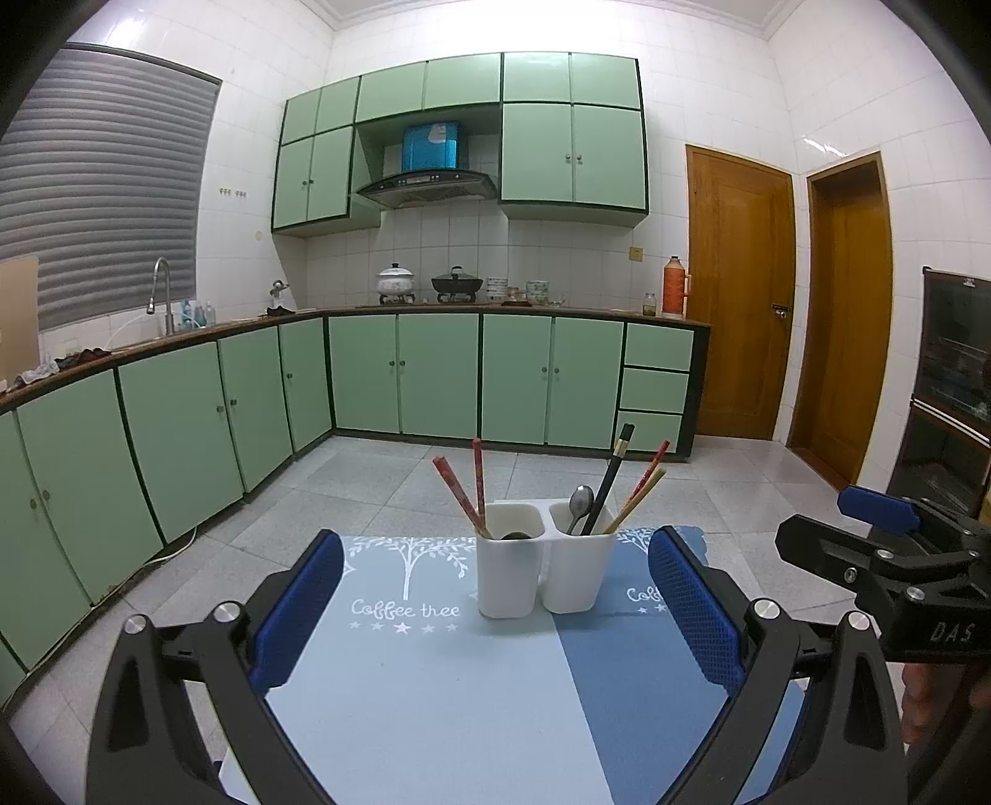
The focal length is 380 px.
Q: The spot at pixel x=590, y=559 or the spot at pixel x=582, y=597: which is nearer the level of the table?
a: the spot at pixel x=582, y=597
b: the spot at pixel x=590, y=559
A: a
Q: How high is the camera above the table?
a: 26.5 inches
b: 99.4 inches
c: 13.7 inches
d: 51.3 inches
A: c
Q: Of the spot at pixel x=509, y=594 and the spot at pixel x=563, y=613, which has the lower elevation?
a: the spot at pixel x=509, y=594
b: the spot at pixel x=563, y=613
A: b
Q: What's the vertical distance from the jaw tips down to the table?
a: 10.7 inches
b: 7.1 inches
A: a
